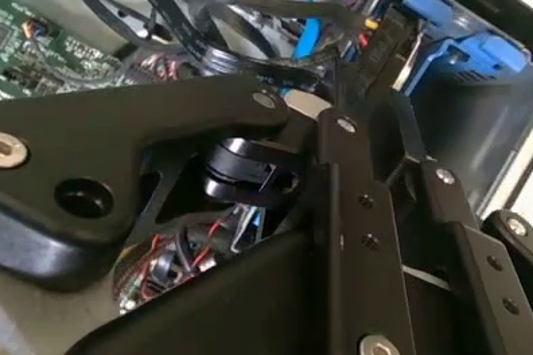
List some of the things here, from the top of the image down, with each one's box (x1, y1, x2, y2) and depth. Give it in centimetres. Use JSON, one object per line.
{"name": "black cable", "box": [27, 35, 136, 87], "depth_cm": 30.7}
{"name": "black cable", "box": [175, 227, 198, 276], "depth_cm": 26.0}

